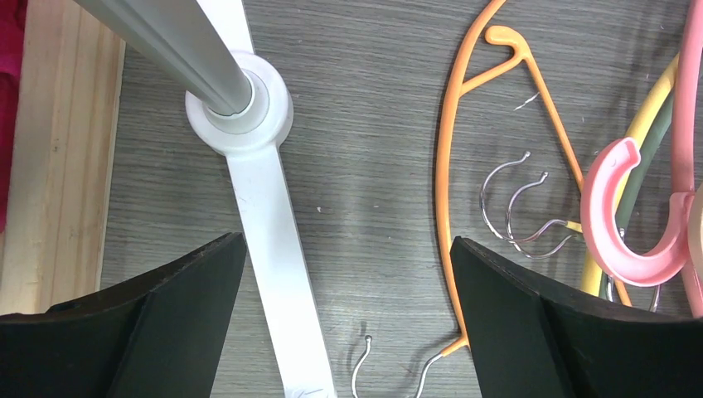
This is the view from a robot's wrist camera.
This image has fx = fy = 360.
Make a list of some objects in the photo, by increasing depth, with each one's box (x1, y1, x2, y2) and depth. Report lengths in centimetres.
1. white metal rack stand: [75, 0, 337, 398], 16.7 cm
2. wooden box: [0, 0, 125, 314], 16.9 cm
3. pink plastic hanger: [580, 0, 703, 317], 18.7 cm
4. yellow plastic hanger: [580, 55, 679, 306], 22.0 cm
5. orange plastic hanger: [352, 0, 584, 398], 22.7 cm

